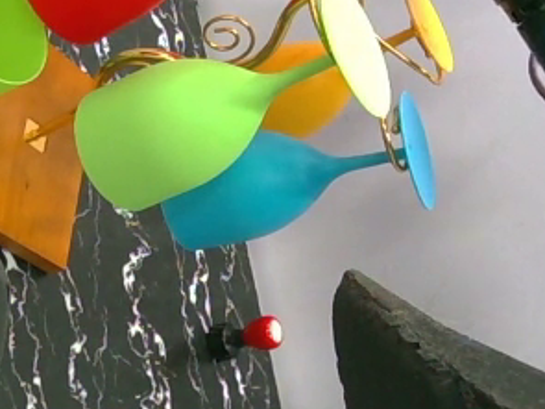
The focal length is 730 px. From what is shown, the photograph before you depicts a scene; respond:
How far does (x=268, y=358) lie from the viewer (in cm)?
89.6

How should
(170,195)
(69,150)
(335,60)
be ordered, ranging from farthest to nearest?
(69,150) → (170,195) → (335,60)

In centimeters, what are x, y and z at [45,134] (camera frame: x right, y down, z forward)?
(-19.8, -6.1, 61.2)

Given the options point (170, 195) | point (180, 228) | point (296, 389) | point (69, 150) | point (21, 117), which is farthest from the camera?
point (296, 389)

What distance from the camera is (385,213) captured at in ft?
2.92

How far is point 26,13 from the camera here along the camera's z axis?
426 millimetres

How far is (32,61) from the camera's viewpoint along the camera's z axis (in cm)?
42.9

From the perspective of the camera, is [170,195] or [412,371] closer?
[412,371]

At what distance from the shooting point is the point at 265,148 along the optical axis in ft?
1.58

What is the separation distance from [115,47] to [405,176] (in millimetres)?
370

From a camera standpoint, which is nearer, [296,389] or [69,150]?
[69,150]

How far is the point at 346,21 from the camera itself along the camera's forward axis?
0.38m

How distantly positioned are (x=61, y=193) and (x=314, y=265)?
0.39 m

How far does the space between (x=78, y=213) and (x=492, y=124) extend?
46.7cm

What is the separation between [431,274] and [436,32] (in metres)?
0.37

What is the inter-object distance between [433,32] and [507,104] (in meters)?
0.32

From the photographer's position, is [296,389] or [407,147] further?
[296,389]

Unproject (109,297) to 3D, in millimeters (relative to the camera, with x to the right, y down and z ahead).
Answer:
(-153, 87, 669)

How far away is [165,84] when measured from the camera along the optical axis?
403mm

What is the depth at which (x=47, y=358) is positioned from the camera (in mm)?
579

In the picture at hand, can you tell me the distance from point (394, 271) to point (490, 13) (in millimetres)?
312

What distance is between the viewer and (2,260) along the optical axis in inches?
22.26

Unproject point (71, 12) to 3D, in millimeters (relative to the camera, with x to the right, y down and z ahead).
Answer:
(-120, -115, 418)
